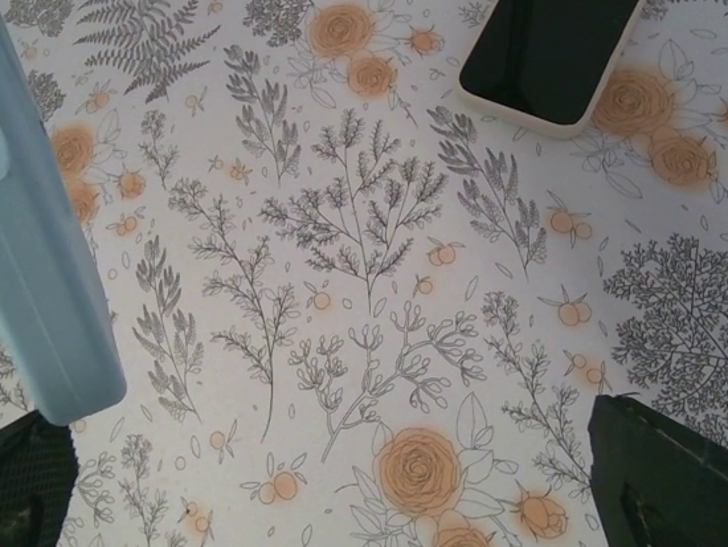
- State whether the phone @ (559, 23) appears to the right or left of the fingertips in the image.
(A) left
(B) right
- B
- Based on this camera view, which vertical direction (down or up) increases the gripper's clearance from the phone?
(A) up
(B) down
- B
